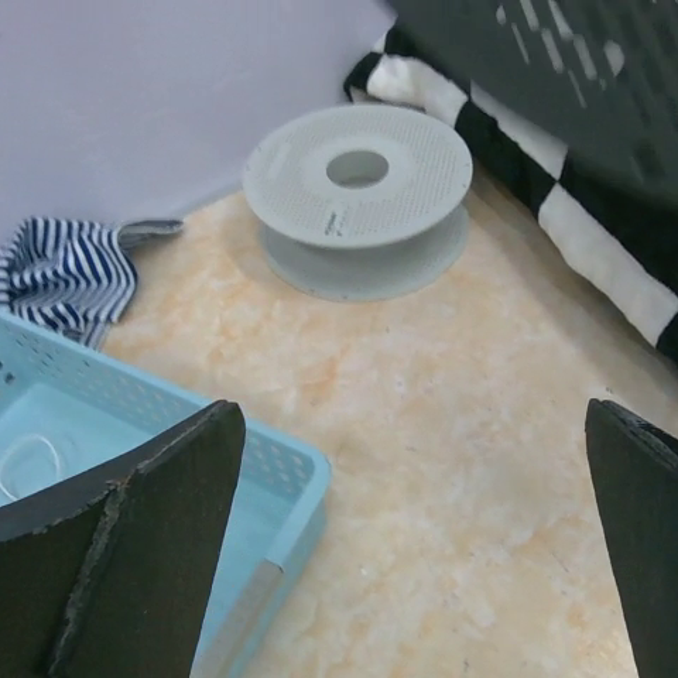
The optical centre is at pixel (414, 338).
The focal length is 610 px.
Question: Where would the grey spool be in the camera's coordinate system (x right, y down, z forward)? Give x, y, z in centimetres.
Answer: (-4.8, -11.7, 50.6)

